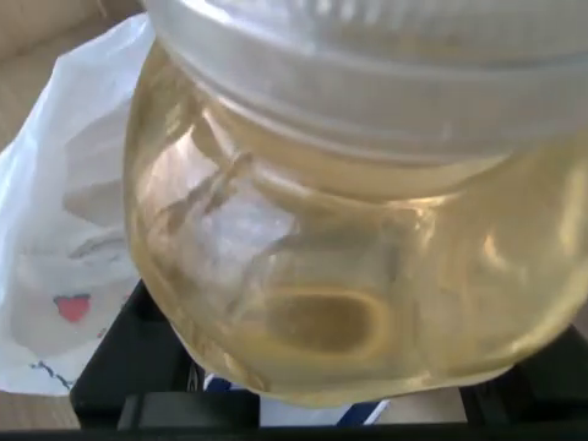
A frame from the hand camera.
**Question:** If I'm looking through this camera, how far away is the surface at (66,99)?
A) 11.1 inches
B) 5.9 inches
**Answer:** A

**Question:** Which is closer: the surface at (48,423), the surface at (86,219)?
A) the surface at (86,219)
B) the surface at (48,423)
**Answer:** B

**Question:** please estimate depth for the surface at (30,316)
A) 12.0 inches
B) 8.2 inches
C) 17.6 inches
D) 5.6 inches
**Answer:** A

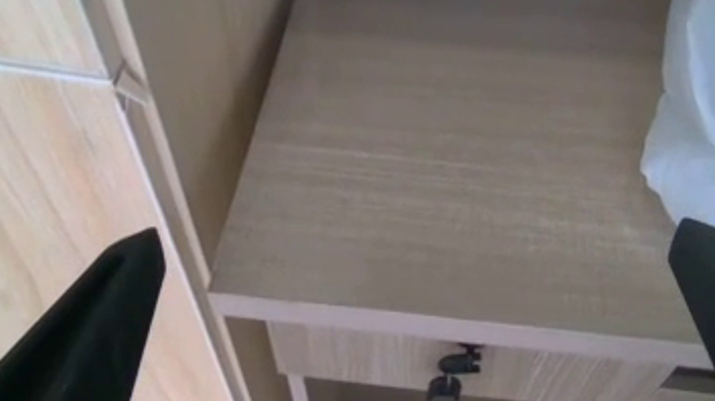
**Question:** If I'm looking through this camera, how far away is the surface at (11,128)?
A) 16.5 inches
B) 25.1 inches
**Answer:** A

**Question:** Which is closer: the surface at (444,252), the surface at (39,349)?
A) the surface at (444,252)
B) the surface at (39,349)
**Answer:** B

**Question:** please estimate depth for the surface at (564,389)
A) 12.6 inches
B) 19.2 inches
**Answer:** B

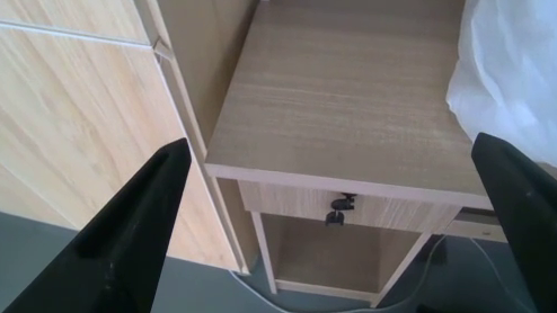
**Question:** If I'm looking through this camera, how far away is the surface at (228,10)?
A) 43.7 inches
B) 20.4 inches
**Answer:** B

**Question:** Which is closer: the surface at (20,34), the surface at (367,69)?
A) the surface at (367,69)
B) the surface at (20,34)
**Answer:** B

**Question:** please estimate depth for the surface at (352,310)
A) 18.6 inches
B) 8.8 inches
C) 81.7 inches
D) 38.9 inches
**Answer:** D

